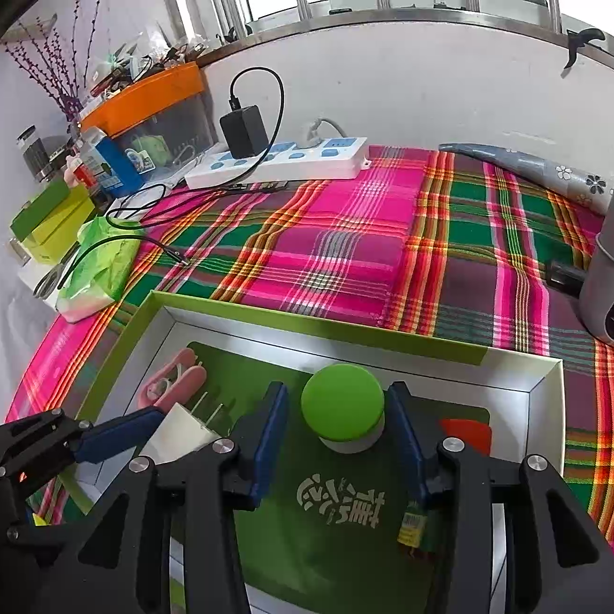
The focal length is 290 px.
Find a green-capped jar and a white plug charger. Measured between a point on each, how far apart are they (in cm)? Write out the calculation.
Green-capped jar: at (343, 409), depth ≈ 10.9 cm
White plug charger: at (181, 432), depth ≈ 12.2 cm
Offset across the image ≈ 8.2 cm
Depth offset = 12.2 - 10.9 = 1.3 cm
Distance = sqrt(offset across the image^2 + depth offset^2) = sqrt(8.2^2 + 1.3^2) = 8.3 cm
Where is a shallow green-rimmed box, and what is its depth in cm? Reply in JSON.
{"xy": [290, 321], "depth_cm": 14.0}
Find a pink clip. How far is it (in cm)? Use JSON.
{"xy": [172, 383], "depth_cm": 14.9}
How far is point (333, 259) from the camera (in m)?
0.205
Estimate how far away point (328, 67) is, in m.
0.359
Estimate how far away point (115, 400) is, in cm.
14.6
